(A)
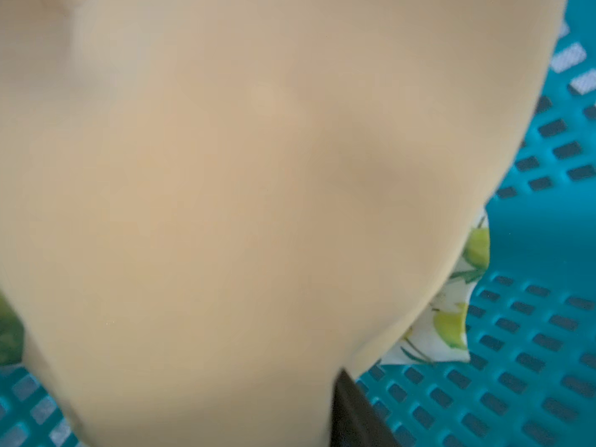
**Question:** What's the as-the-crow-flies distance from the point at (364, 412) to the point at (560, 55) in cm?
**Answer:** roughly 10.9 centimeters

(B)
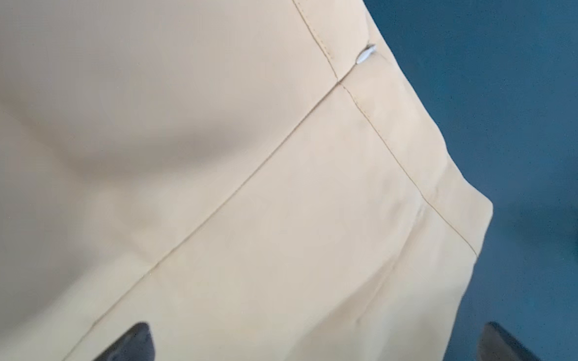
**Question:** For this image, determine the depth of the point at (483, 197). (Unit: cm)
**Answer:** roughly 24.3 centimeters

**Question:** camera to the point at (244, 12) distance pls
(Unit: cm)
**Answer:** roughly 14.4 centimeters

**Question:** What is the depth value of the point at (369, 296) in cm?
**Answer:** roughly 19.1 centimeters

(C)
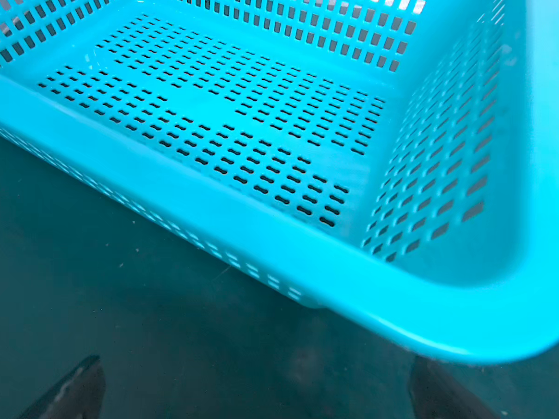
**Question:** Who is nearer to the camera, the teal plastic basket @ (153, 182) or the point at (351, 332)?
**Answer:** the teal plastic basket @ (153, 182)

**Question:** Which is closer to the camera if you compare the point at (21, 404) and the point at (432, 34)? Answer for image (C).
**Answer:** the point at (21, 404)

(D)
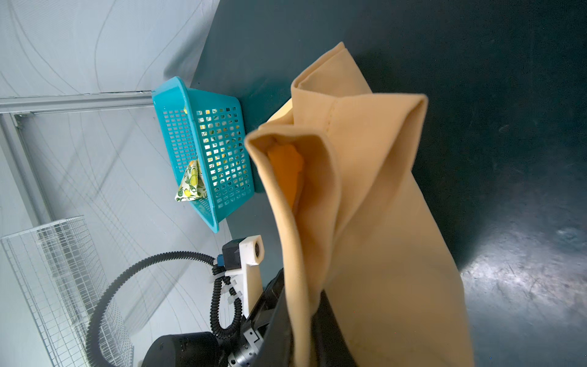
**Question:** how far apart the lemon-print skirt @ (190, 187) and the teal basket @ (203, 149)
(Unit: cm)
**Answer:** roughly 18.8 centimeters

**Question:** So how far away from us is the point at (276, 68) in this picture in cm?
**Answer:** roughly 29.9 centimeters

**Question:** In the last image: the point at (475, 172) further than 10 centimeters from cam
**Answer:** yes

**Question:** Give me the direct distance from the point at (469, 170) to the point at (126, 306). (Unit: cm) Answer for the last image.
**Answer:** roughly 83.8 centimeters

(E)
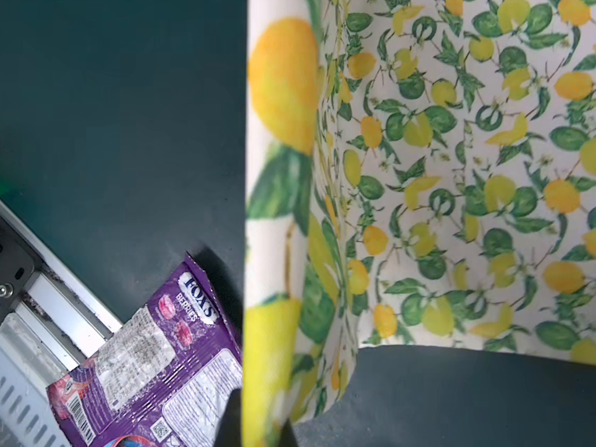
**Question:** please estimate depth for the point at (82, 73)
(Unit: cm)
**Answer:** roughly 31.1 centimeters

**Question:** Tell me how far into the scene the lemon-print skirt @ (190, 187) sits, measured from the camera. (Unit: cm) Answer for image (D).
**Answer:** roughly 49.2 centimeters

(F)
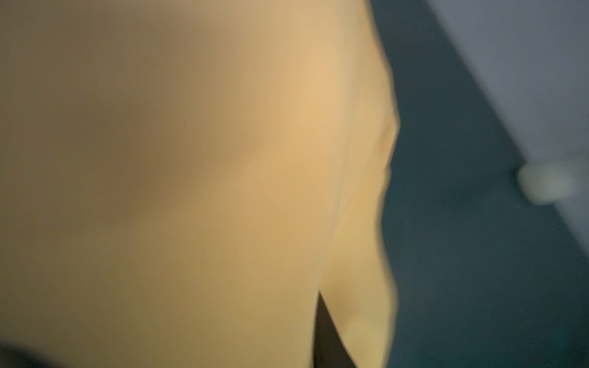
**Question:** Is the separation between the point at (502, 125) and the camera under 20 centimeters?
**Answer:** no

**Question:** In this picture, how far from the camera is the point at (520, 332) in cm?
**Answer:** roughly 21.5 centimeters

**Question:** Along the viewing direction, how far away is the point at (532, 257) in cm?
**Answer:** roughly 26.7 centimeters

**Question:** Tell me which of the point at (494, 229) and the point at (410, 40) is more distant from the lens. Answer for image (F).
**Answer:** the point at (410, 40)

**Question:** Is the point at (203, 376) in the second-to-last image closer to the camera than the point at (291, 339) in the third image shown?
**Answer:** no

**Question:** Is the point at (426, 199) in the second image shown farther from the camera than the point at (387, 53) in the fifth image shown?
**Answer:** no

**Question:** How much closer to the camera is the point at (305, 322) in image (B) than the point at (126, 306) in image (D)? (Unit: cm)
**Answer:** 41.6 centimeters

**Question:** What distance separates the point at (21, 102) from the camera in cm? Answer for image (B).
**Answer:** roughly 11.5 centimeters

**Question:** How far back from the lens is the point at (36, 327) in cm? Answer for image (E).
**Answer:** roughly 29.1 centimeters

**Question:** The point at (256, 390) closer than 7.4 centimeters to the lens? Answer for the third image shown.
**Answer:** no

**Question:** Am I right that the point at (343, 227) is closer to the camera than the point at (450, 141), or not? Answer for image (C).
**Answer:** no

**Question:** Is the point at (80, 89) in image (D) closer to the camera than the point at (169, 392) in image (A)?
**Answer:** no

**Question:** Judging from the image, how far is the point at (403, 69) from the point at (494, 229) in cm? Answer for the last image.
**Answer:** roughly 22.9 centimeters

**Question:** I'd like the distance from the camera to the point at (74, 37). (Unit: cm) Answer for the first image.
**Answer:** roughly 6.1 centimeters

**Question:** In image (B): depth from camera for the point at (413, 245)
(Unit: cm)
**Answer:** roughly 20.6 centimeters

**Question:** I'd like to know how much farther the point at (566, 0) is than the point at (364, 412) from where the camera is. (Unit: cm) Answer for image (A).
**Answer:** roughly 2.0 centimeters

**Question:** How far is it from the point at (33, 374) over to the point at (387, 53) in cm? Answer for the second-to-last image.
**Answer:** roughly 37.8 centimeters

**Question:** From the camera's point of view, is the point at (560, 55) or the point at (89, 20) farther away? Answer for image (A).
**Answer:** the point at (560, 55)

